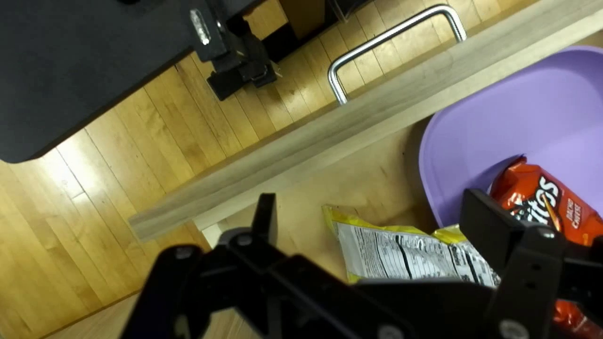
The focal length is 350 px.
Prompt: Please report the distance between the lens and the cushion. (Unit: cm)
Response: I don't see any cushion in this image.

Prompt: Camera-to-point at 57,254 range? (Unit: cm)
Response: 121.7 centimetres

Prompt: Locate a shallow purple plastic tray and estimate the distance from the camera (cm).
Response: 509,113, 29.9 centimetres

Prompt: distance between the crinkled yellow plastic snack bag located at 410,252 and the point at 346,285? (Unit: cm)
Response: 19.8 centimetres

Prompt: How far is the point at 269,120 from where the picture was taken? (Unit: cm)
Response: 109.2 centimetres

